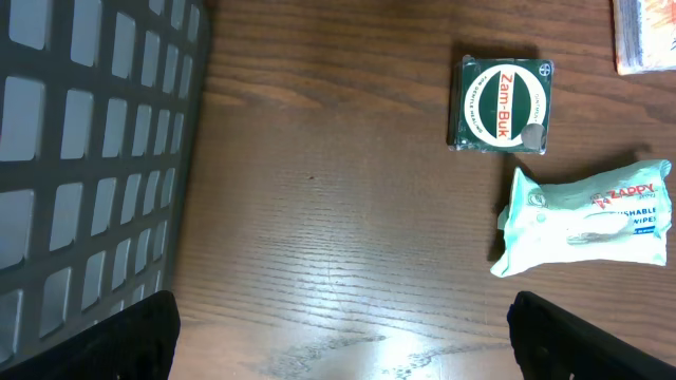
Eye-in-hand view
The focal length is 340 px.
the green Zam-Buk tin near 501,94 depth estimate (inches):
9.1
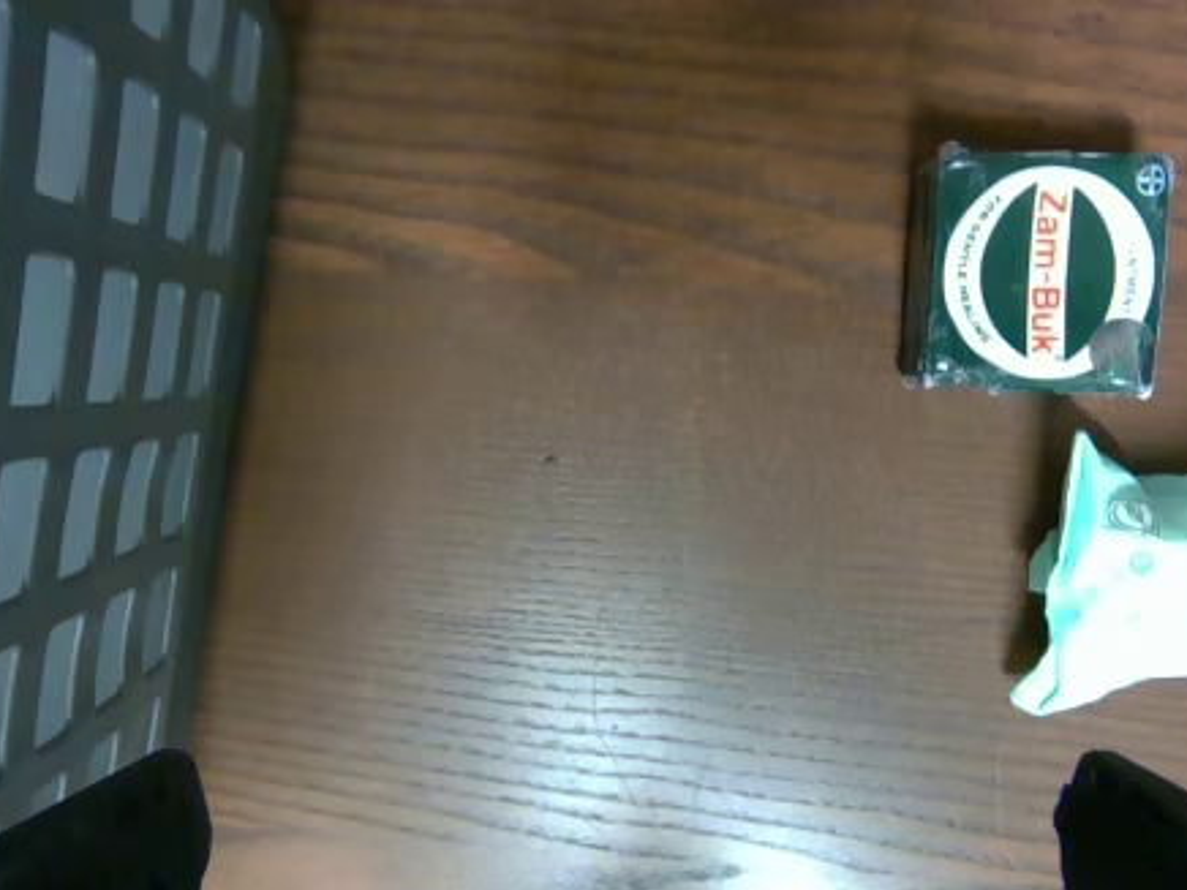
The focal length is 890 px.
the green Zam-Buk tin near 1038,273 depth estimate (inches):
9.2
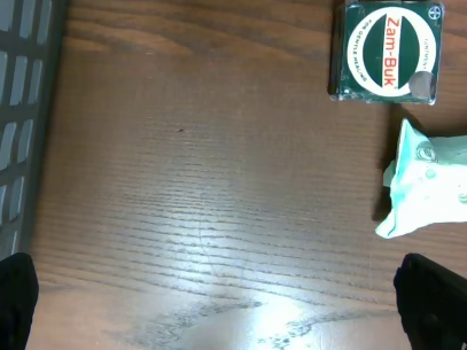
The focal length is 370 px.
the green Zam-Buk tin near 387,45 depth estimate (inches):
9.2
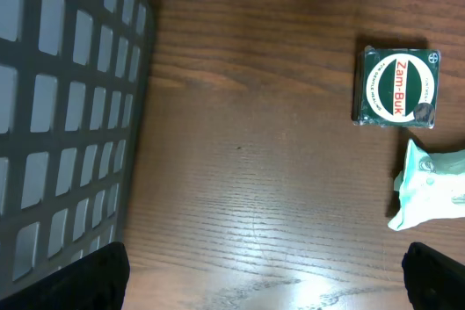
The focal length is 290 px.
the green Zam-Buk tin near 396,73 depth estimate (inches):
9.1
